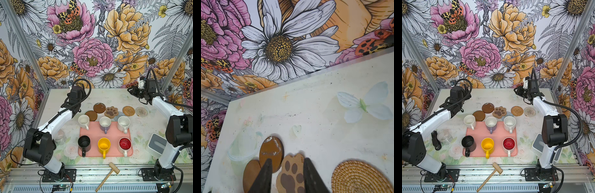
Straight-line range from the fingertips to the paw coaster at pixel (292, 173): 24.4 centimetres.
